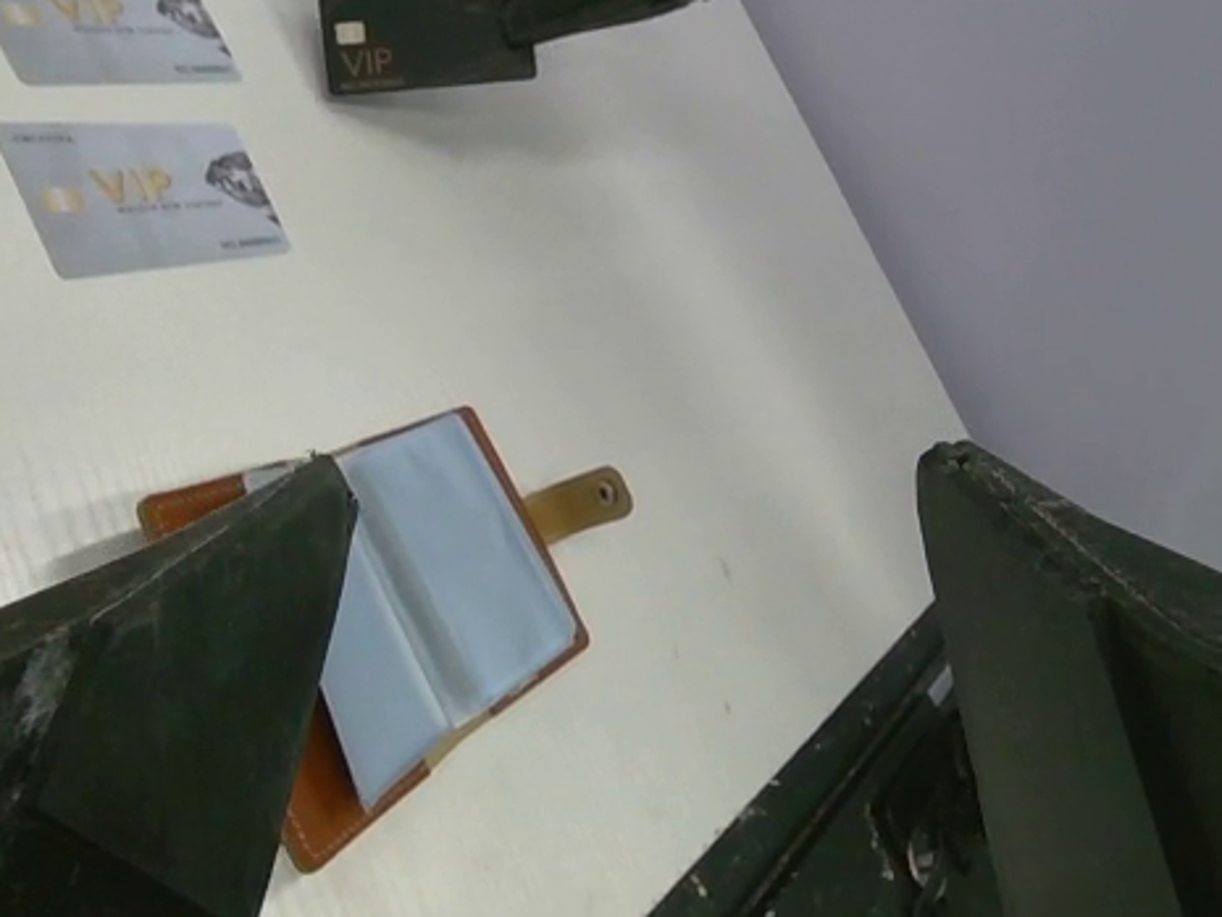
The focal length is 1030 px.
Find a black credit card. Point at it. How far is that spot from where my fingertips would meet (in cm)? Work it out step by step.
Where the fingertips would meet: pixel (635, 466), depth: about 14.9 cm
Black credit card: pixel (406, 27), depth: about 42.3 cm
Ahead = object depth - fingertip depth = 42.3 - 14.9 = 27.4 cm
Right of the fingertips: about -10.6 cm
Down from the fingertips: about -14.6 cm
Straight-line distance = sqrt(ahead^2 + right^2 + down^2) = sqrt(27.4^2 + (-10.6)^2 + (-14.6)^2) = 32.8 cm
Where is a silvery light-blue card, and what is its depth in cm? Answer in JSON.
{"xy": [74, 19], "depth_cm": 34.6}
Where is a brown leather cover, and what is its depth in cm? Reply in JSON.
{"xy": [324, 815], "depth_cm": 26.1}
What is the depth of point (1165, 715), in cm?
7.5
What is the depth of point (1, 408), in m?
0.272
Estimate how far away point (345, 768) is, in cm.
27.0
